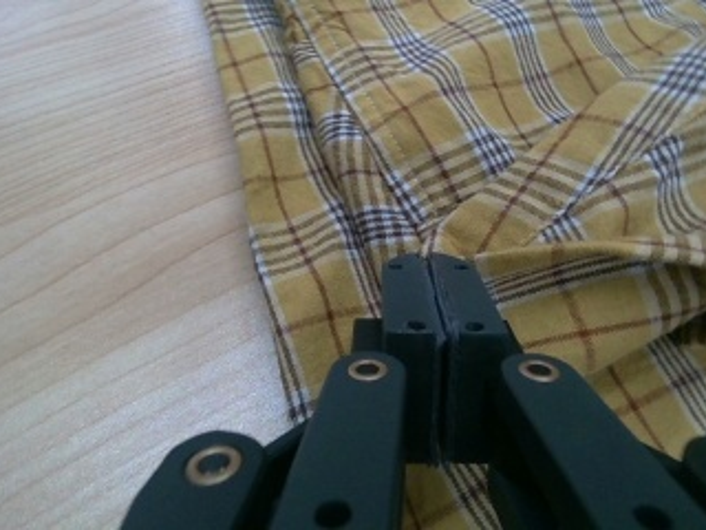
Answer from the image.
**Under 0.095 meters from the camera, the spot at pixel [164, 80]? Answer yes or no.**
no

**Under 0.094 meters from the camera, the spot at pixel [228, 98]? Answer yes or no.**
no

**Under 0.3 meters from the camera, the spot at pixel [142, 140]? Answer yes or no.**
yes

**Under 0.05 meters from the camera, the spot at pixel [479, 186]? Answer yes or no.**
no

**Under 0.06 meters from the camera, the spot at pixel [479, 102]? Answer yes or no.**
no

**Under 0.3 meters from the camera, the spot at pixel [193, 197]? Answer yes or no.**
yes

